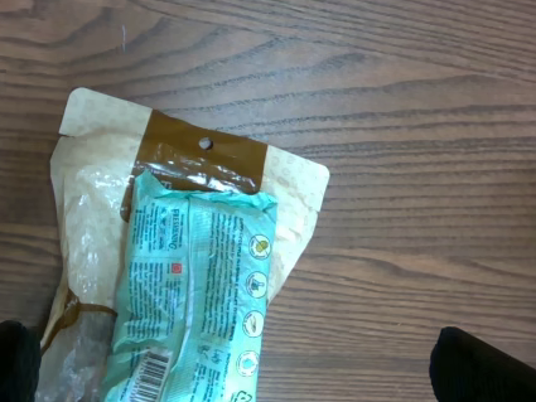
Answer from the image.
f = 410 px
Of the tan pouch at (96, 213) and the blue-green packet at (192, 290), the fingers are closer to the blue-green packet.
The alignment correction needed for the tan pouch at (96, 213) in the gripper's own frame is 6.7 centimetres to the left and 2.4 centimetres down.
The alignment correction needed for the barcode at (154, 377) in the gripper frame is 3.5 centimetres to the left and 9.0 centimetres down.
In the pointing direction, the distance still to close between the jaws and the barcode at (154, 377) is 6.8 centimetres.
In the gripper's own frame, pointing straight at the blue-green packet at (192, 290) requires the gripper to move down.
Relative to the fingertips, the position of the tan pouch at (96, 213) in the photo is higher.
